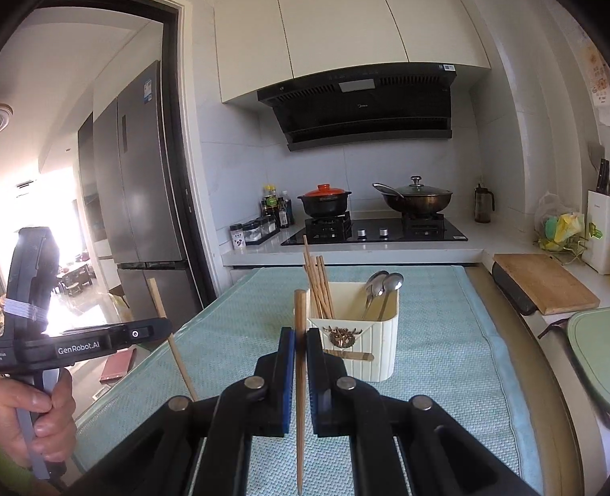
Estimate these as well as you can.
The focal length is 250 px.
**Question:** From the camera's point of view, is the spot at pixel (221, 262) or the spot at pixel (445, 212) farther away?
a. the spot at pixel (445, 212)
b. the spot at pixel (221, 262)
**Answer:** a

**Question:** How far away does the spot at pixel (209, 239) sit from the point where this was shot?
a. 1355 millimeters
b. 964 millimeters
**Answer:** b

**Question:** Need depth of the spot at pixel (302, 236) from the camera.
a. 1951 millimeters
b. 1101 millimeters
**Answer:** b

